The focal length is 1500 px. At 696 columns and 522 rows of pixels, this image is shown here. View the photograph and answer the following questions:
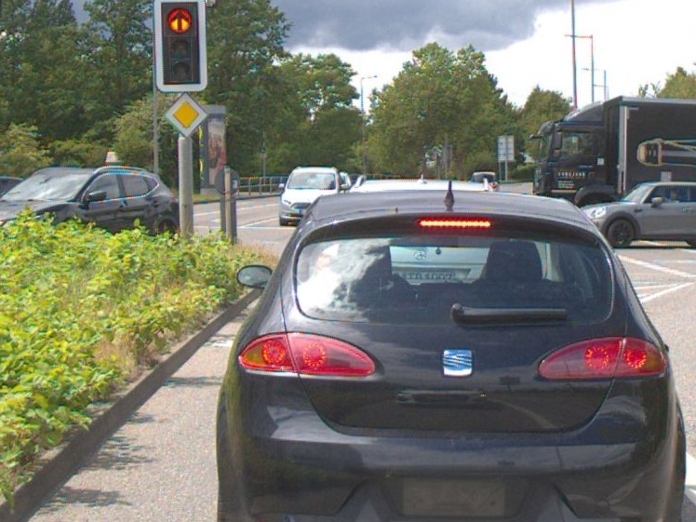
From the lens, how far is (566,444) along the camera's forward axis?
5.10m

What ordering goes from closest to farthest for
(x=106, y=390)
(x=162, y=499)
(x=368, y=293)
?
1. (x=368, y=293)
2. (x=162, y=499)
3. (x=106, y=390)

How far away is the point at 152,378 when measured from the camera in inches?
416

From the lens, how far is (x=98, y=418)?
878cm

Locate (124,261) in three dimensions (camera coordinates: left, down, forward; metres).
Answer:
(2.08, 0.00, 14.07)

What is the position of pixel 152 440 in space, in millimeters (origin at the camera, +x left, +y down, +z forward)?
(1131, 989, 8823)

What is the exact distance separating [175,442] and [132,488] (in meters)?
1.25

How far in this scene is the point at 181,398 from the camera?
1031 centimetres

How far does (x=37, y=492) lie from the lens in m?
6.86

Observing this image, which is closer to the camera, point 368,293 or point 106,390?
point 368,293

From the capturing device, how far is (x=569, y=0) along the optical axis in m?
66.1

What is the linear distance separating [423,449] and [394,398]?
0.23 m

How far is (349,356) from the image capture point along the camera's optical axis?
17.0ft

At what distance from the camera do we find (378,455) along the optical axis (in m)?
5.00

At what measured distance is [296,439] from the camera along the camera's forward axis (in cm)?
518

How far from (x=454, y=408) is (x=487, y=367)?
170 mm

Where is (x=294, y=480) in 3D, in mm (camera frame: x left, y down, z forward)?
(178, 705, 5136)

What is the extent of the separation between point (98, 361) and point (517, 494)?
218 inches

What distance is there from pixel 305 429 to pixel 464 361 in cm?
58

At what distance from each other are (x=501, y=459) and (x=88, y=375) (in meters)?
4.28

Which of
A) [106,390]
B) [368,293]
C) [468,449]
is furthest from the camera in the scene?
[106,390]

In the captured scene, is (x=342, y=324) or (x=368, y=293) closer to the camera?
(x=342, y=324)
